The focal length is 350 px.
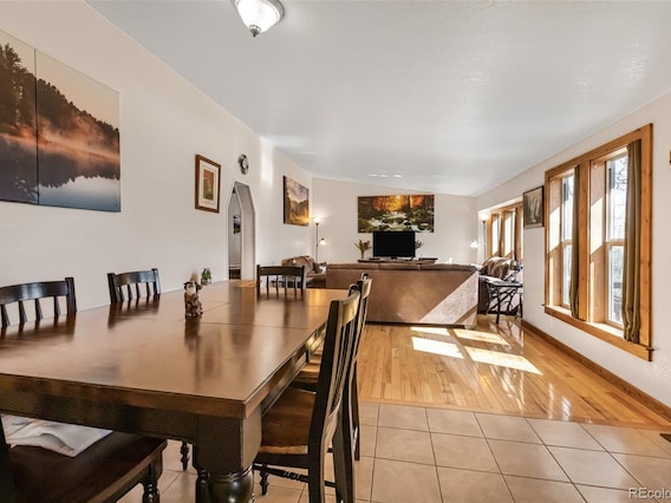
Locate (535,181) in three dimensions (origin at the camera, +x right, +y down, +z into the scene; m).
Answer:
(2.65, -0.93, 4.73)

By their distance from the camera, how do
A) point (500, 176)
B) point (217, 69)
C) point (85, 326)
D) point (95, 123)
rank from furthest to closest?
point (500, 176), point (217, 69), point (95, 123), point (85, 326)

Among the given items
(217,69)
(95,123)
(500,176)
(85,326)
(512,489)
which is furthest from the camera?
(500,176)

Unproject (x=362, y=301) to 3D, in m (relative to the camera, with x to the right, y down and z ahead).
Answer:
(0.10, 0.19, 1.34)

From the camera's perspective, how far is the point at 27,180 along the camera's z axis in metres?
1.77

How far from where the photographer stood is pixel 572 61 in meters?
2.15

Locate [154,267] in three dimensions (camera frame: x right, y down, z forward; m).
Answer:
(-1.44, 0.13, 2.74)

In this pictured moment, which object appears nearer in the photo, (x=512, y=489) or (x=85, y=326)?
(x=85, y=326)

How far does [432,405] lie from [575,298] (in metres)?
2.13

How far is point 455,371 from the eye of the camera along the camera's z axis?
3190 mm

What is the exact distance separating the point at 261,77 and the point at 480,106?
1.84 m

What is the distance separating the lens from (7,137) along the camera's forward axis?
1682 mm

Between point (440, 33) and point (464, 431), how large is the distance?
94.2 inches

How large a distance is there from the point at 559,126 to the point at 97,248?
387cm

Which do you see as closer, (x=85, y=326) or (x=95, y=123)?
(x=85, y=326)

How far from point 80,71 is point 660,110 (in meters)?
3.84

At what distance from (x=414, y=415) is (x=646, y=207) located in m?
2.29

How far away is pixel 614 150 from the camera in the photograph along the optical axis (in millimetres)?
3065

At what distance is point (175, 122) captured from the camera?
9.70ft

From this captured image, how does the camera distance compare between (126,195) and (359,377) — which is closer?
(126,195)

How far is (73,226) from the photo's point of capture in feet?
6.69

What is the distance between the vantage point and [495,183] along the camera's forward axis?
6250 millimetres

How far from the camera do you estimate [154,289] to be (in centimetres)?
226
